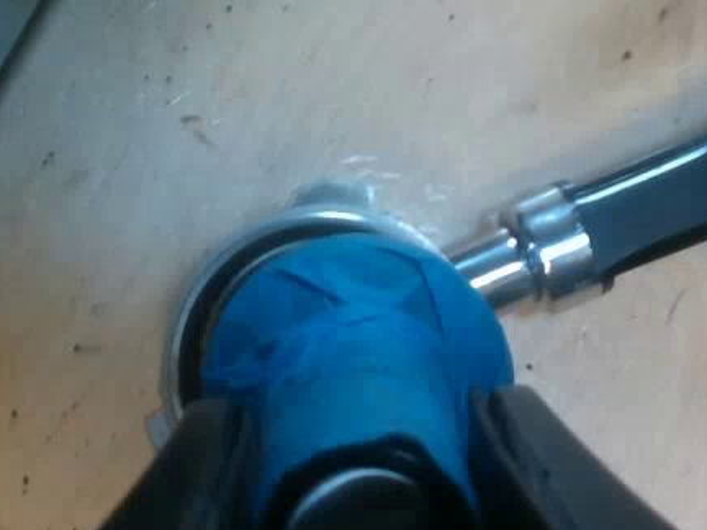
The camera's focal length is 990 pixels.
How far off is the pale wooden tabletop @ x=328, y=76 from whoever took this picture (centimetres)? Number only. 22.0
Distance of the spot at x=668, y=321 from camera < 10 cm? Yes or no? no
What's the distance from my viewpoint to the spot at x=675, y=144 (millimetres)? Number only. 229
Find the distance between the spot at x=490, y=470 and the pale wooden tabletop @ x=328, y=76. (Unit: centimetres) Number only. 13.2
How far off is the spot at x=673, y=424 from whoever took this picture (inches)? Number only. 8.9
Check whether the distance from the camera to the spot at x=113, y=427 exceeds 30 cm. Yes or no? no
